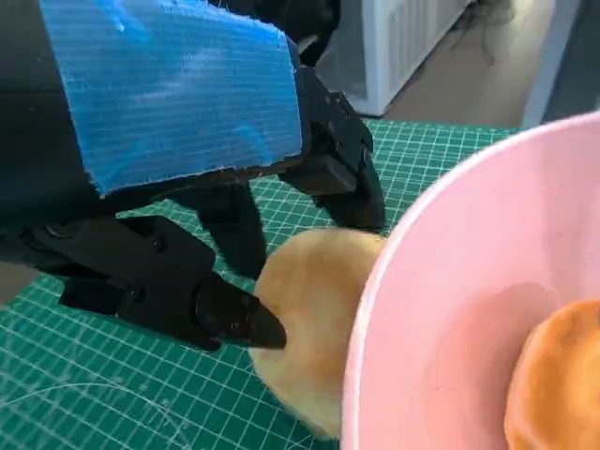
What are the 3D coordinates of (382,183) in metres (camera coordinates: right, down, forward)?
(0.058, -0.030, 0.253)

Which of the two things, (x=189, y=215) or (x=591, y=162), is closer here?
(x=591, y=162)

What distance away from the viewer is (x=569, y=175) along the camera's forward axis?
0.123 meters

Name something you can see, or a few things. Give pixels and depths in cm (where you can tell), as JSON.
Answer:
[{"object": "pink bowl", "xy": [422, 281], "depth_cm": 10.1}, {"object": "green mat", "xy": [84, 394], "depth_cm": 17.9}, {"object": "pale round bun", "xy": [309, 328]}]

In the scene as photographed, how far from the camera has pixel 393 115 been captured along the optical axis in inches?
62.35

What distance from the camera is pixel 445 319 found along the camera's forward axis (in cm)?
11.6

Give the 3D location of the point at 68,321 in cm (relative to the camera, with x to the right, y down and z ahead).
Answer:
(-13.4, 5.5, 21.3)

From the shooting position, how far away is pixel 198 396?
170mm

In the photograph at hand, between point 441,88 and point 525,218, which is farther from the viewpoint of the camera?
point 441,88

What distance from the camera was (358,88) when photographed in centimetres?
160.0

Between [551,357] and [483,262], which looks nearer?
[551,357]

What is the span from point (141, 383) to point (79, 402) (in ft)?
0.101

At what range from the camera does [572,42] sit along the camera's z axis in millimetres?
1027

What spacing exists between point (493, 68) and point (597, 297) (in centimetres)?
193.0

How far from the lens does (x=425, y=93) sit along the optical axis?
1.670 m

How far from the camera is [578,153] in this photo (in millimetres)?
119

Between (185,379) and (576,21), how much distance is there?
130.8 centimetres

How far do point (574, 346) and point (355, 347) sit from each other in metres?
0.072
